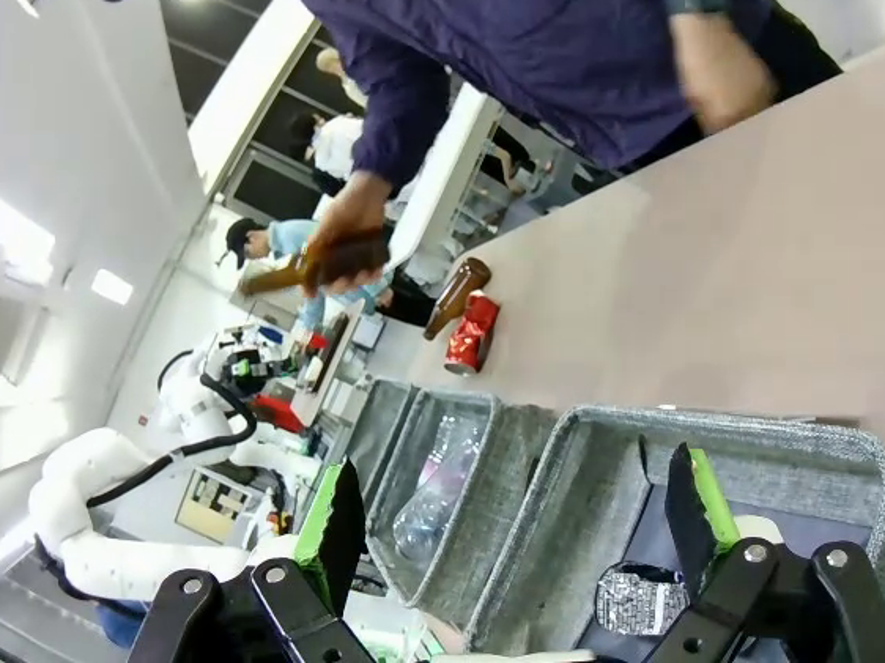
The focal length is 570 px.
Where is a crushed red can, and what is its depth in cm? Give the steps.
Location: (468, 347)
Endpoints: (458, 373), (486, 296)
Span in the image = √((486 − 458)² + (373 − 296)²) = 82 px
Real span ≈ 12.3 cm
Depth = focal length × real span ÷ span in the image = 570 × 12.3 ÷ 82 = 85.5 cm
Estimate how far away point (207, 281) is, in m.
5.900
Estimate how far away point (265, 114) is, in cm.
601.7
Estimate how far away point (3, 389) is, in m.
2.872
